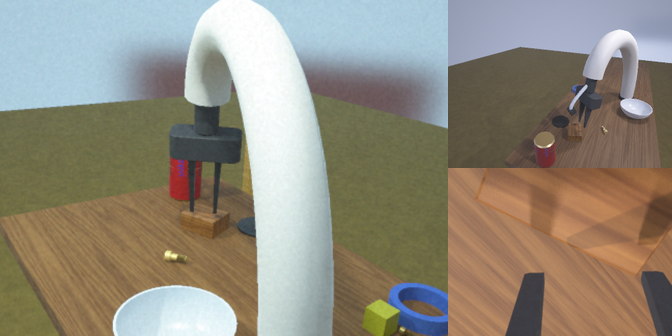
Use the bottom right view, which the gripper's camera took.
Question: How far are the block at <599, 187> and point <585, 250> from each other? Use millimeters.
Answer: 27

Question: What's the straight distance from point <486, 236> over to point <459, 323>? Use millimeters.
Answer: 66

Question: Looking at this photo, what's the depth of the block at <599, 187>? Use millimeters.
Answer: 105

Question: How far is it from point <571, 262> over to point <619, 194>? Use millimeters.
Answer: 63

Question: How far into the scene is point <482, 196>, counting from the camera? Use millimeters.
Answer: 107

